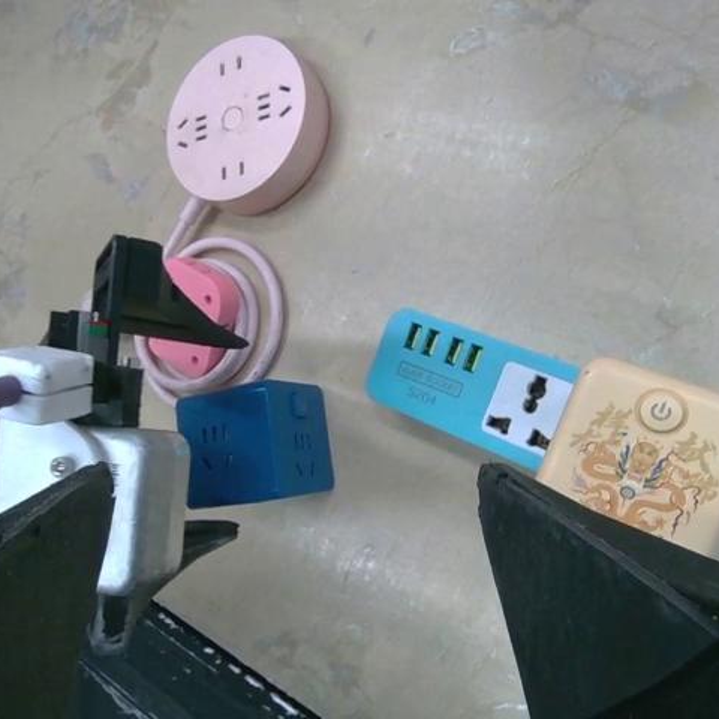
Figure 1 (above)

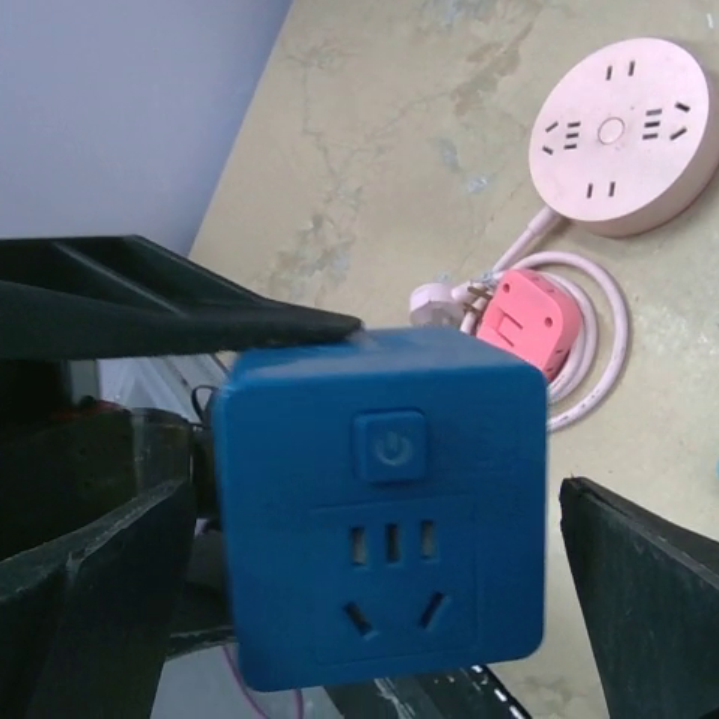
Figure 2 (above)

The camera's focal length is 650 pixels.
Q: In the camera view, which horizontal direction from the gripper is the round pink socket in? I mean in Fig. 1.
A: left
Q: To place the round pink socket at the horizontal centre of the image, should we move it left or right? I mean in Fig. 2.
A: left
